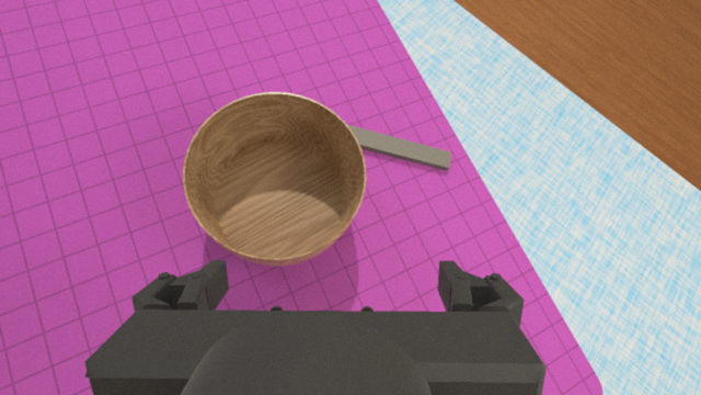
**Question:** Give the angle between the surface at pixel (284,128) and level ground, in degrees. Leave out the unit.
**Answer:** 81

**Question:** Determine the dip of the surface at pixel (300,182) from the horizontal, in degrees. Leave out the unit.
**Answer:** 0

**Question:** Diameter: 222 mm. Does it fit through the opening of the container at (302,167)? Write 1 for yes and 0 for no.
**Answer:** 0

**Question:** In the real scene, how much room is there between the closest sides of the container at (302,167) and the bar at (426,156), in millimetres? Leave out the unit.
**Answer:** 17

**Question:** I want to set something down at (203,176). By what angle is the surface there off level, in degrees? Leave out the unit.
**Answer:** 84

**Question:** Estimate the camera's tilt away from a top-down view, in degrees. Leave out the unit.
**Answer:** 20

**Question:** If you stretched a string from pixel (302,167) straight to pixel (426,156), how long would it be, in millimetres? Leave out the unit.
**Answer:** 116

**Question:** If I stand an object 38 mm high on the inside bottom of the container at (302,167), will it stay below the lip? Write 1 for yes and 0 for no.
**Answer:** 1

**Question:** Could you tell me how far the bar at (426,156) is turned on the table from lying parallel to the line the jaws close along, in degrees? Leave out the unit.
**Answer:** 11

